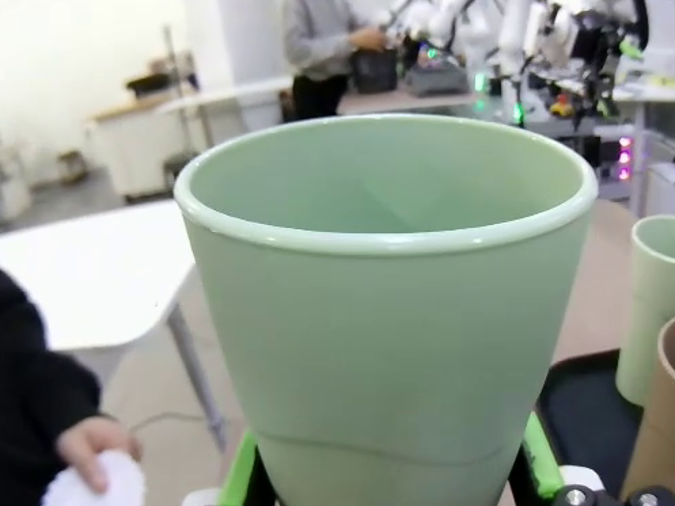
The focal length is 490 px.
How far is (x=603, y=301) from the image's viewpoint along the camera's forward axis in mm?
536

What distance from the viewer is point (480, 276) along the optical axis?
0.061m

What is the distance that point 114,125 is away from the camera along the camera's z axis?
3.481 m

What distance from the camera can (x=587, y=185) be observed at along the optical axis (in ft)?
0.244

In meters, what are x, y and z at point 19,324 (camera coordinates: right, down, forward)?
(-0.331, 0.072, 0.440)

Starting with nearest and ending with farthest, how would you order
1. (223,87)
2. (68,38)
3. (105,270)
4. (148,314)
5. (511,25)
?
1. (148,314)
2. (105,270)
3. (511,25)
4. (223,87)
5. (68,38)

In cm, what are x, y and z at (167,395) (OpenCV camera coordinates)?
(-63.1, 52.2, 171.5)

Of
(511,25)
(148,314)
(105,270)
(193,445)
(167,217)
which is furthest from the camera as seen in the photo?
(511,25)

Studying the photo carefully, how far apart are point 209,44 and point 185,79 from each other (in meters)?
0.443

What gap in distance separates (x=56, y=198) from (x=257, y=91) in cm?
252.1

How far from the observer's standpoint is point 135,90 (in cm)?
392.8

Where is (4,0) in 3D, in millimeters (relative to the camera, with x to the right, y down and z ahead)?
(-3351, -2564, 3710)

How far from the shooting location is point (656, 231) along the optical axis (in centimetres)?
36.9

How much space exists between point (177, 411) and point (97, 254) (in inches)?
35.51

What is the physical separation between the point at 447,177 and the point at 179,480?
4.916ft

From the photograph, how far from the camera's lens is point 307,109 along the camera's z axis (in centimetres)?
209.9

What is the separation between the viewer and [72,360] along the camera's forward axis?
1.473 ft

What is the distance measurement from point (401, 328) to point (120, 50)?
482.7 centimetres

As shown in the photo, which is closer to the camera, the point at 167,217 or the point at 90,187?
the point at 167,217

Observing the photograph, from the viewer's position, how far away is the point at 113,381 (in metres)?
1.821

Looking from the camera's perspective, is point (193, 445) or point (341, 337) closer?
point (341, 337)

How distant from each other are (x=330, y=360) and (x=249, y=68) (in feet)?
12.730

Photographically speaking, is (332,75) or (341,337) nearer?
(341,337)
